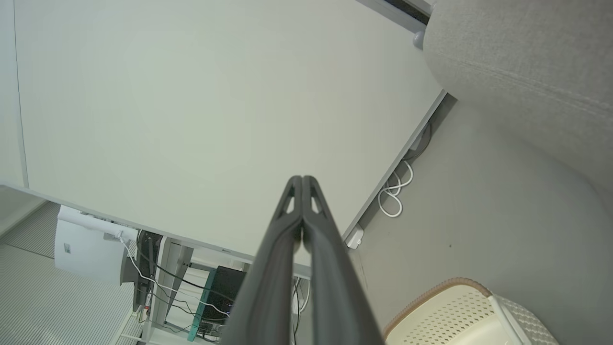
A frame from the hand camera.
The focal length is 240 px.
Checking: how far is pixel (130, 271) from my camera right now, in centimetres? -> I'd estimate 121.4 cm.
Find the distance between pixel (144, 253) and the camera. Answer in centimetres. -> Roughly 110.9 cm from the viewpoint.
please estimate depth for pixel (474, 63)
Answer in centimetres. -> The camera is 26.3 cm from pixel (474, 63).
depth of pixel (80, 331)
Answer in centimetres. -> About 186.7 cm.
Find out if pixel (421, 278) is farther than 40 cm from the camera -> Yes.
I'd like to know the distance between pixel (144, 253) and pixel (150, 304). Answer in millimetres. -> Roughly 454 mm.
